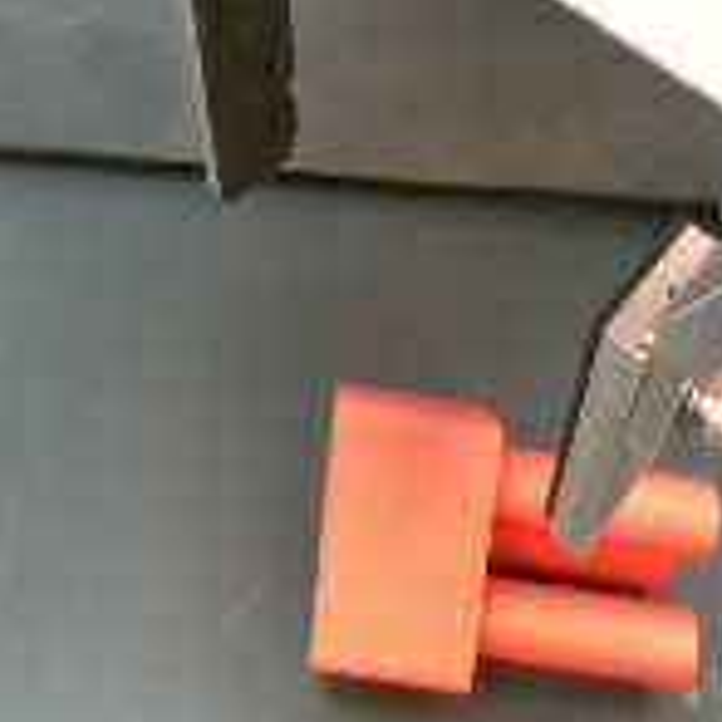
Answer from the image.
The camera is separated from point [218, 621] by 21.3cm.
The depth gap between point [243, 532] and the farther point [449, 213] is 7.6cm.
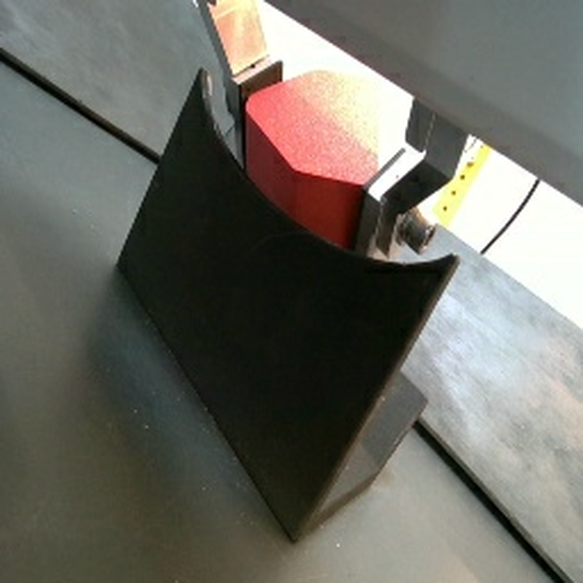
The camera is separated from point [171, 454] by 9.7cm.
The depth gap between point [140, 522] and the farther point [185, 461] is 2.3cm.
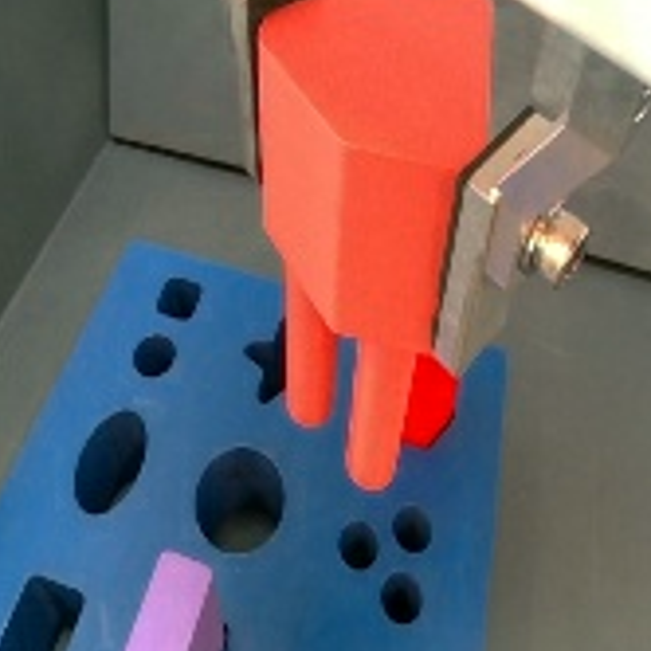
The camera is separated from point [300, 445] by 30.8cm.
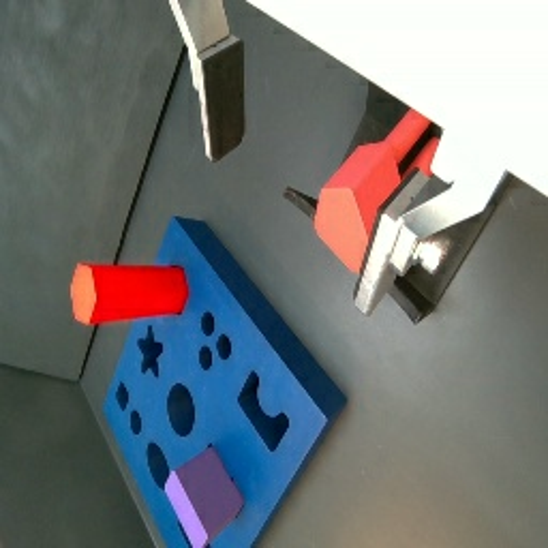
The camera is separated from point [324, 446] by 32.4cm.
